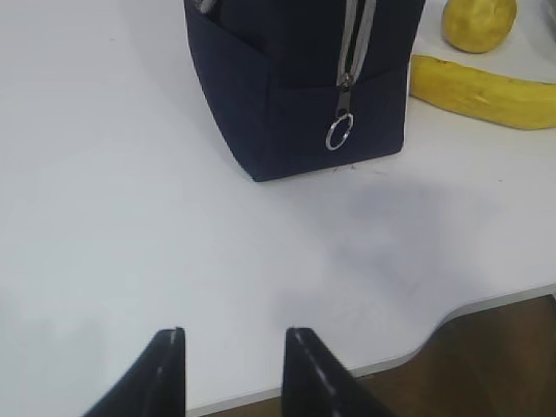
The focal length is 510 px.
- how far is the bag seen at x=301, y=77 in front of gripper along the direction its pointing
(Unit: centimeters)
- 27.2cm
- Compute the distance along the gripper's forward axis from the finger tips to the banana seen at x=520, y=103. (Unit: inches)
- 13.8in
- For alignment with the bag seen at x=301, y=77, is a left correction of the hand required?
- no
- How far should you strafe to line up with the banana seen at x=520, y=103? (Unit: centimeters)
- right: 24.7cm
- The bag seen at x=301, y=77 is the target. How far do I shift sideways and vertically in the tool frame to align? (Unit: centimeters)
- right: 4.9cm / up: 4.9cm
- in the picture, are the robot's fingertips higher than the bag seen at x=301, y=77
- no
